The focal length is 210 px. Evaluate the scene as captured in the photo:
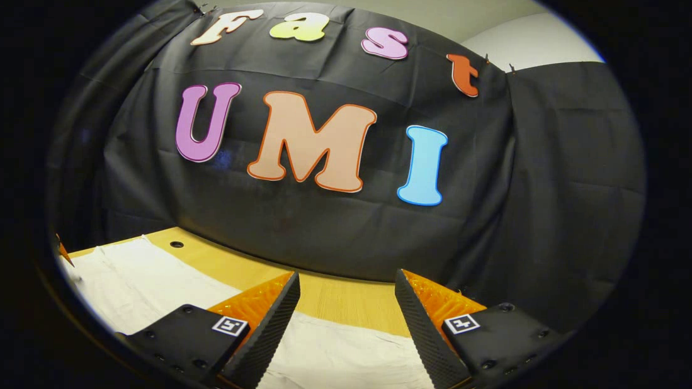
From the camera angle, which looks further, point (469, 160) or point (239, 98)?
point (469, 160)

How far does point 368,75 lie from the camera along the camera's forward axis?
58.6cm

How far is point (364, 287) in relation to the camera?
0.622 meters

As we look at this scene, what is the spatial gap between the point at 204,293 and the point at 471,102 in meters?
1.225

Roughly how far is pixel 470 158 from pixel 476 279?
657 mm

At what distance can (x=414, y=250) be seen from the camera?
2.106ft

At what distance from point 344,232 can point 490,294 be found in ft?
2.627

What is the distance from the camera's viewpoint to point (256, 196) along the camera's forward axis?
543mm

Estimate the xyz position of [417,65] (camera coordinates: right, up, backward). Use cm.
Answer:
(29.1, 59.4, -62.7)

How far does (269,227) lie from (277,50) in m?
0.707

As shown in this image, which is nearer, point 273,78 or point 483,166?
point 273,78

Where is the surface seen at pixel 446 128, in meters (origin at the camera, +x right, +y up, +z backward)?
(0.380, 0.283, -0.659)

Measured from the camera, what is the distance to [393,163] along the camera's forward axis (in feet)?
2.028

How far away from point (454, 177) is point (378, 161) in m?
0.311

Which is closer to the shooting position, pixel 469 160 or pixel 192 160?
pixel 192 160

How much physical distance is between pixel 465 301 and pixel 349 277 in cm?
62.9

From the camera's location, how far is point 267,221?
0.566m

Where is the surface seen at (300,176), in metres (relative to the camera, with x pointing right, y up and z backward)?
(-0.130, 0.057, -0.557)

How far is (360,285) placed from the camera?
2.072 feet

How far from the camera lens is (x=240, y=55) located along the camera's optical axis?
487 millimetres

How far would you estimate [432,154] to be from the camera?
0.641 metres
